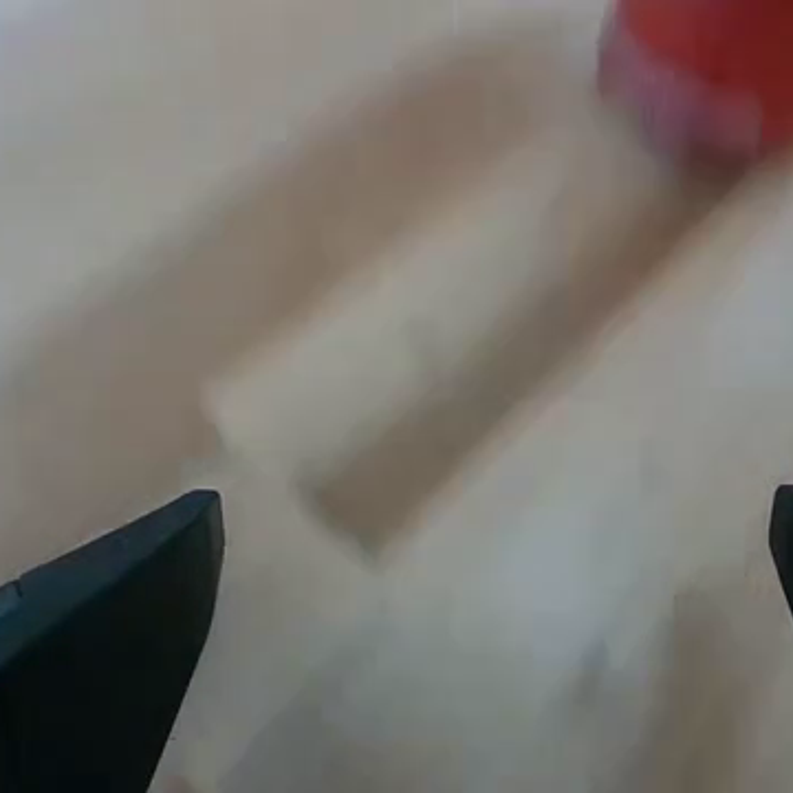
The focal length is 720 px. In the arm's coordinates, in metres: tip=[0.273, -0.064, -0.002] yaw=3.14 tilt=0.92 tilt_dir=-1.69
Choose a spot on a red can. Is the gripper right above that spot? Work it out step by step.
Red can: pixel (732, 73)
Where the gripper would land: (478, 559)
Error right in the picture ≈ 0.056 m
Error up in the picture ≈ 0.105 m
Picture right, in the arm's axes = (cos(yaw), sin(yaw)) = (cos(3.14), sin(3.14)) = (-1.000, 0.002)
Picture up, in the arm's axes = (-sin(yaw), cos(yaw)) = (-0.002, -1.000)
Move = error right * picture right + error up * picture up = 0.056 * (-1.000, 0.002) + 0.105 * (-0.002, -1.000) = (-0.056, -0.105) m
Target = tip + move = (0.273, -0.064) + (-0.056, -0.105) = (0.217, -0.169) m
Distance to move = sqrt((-0.056)^2 + (-0.105)^2) = 0.119 m
Lined up (within 0.02 m)? 0.119 >= 0.02, so no
